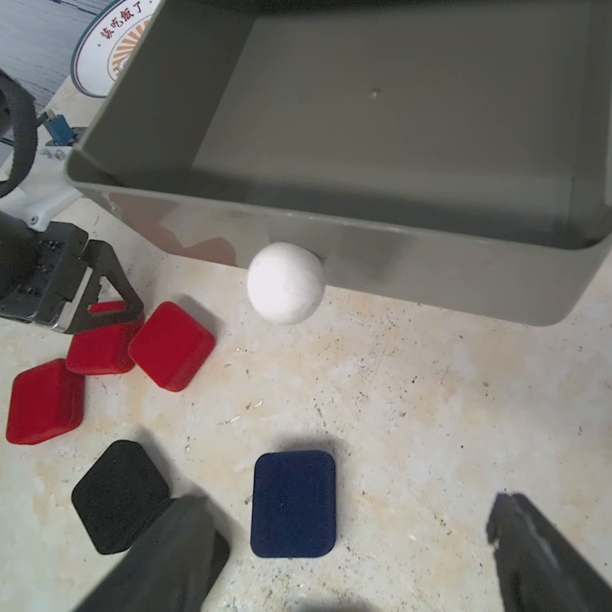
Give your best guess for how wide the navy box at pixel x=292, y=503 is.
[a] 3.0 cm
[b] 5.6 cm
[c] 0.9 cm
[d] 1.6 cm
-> b
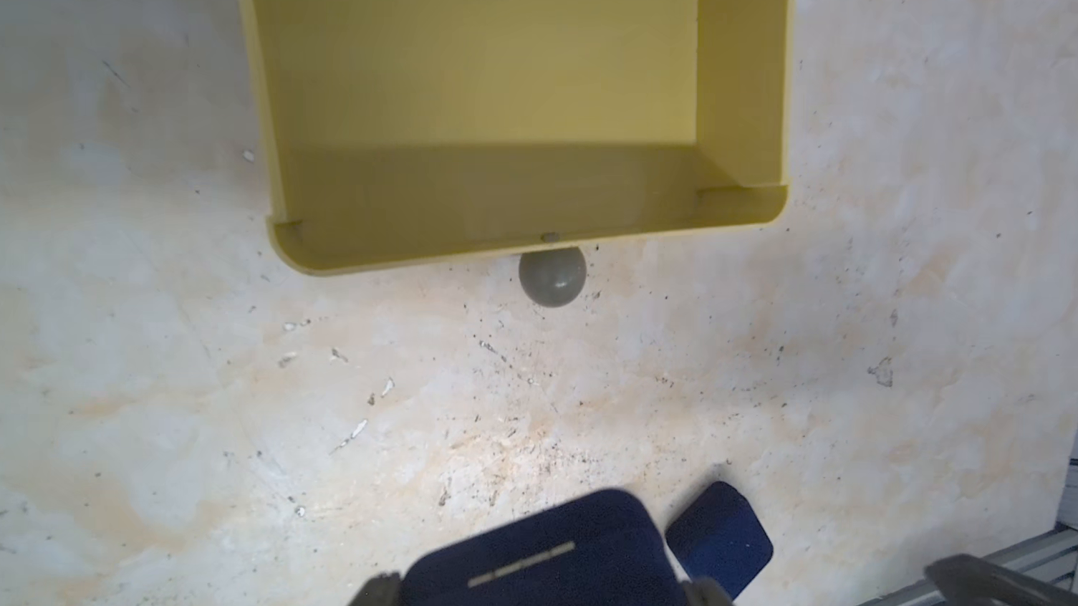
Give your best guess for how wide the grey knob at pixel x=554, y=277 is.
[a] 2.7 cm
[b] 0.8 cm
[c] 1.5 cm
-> a
